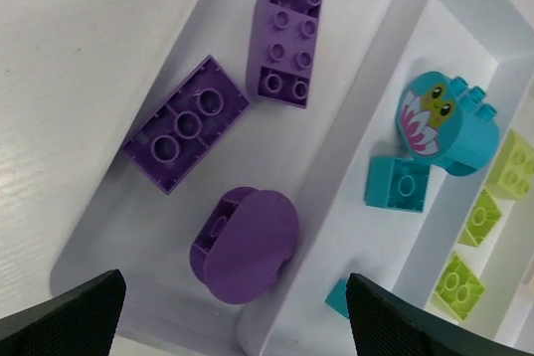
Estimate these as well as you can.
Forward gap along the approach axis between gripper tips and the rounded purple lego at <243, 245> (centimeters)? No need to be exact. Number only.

4

